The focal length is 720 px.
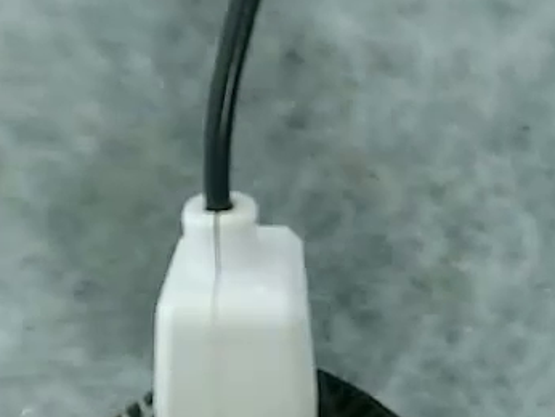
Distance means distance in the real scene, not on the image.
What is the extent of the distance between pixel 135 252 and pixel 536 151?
0.079 m

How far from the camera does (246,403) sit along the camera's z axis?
0.344ft

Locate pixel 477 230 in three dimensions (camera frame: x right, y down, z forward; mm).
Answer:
(38, 4, 137)

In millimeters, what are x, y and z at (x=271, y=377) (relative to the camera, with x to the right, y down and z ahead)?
(-1, 25, 105)

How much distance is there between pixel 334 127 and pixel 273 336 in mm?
50

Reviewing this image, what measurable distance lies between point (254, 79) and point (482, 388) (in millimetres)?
74

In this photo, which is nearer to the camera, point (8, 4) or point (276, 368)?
point (276, 368)

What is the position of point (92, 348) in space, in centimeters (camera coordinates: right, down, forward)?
(-3.7, 2.8, 14.4)

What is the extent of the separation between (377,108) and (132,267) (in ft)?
0.187

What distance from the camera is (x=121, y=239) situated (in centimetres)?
14.4

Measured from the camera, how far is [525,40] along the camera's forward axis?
0.136 m

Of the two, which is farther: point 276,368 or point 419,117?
point 419,117

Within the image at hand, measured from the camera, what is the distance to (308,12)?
140 mm

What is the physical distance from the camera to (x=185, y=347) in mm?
104

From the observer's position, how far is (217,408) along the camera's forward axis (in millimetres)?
105

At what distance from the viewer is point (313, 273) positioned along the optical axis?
0.140m

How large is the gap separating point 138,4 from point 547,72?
0.078 m

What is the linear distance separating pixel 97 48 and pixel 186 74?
0.018 m

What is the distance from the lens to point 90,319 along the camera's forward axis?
0.144 meters

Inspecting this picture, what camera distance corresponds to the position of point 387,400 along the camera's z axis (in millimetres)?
138

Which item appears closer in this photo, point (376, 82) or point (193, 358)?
point (193, 358)
